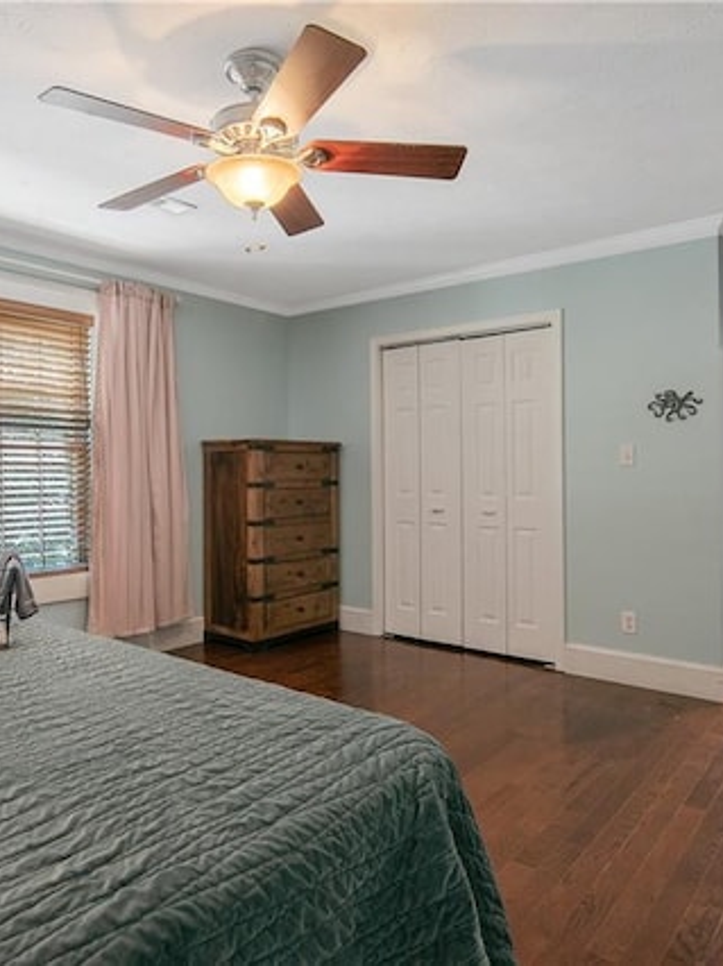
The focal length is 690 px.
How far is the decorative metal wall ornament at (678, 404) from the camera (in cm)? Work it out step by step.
Edge pixels: (646, 404), (700, 407)
Real span ≈ 27.6 cm
Apparent span = √((700 − 646)² + (407 − 404)²) = 54 px
Distance = focal length × real span ÷ apparent span = 690 × 27.6 ÷ 54 = 352.7 cm
